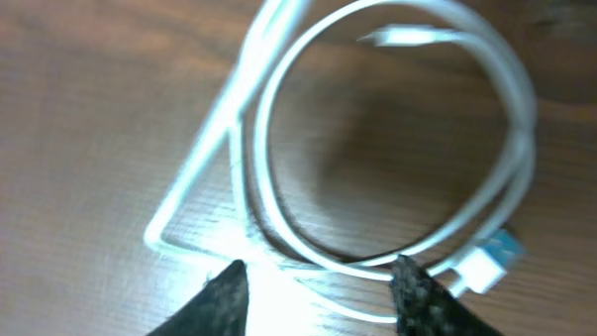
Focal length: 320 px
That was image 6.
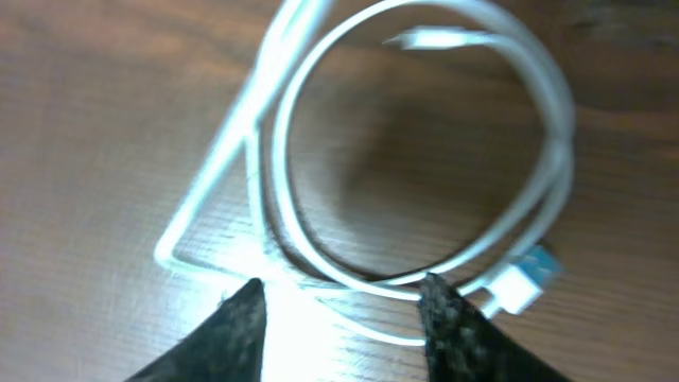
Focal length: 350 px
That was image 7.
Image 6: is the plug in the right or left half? Right.
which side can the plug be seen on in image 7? Right.
